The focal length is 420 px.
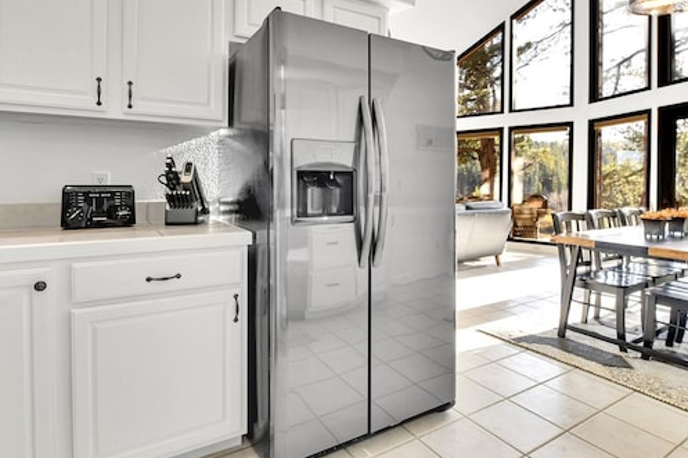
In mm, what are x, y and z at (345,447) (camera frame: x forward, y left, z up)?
(1865, -3, -939)

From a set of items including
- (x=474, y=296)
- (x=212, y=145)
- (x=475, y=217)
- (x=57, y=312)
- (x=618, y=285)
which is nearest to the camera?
(x=57, y=312)

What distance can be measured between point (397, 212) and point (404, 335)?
0.55 metres

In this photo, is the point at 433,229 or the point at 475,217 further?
the point at 475,217

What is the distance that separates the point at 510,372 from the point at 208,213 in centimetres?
202

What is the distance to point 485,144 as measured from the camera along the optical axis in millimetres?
7512

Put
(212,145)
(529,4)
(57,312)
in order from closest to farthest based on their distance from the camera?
(57,312)
(212,145)
(529,4)

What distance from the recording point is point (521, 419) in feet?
6.93

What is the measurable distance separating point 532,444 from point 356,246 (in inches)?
46.2

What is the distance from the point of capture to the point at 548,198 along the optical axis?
6819mm

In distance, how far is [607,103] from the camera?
5.90 metres

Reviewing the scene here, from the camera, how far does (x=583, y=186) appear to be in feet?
20.6

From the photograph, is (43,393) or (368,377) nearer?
(43,393)

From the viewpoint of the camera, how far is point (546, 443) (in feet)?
6.32

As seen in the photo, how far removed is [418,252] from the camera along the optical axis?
1913 mm

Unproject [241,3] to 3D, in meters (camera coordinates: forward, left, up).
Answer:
(2.04, 0.52, 1.15)

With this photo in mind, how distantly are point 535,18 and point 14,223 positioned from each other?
298 inches

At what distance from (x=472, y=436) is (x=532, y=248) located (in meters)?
5.55

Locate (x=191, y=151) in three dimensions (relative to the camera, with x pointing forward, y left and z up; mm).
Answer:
(2263, 847, 434)

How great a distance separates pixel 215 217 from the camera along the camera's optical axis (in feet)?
7.68

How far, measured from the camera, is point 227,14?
201 cm

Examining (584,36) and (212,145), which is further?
(584,36)

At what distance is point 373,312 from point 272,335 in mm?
442
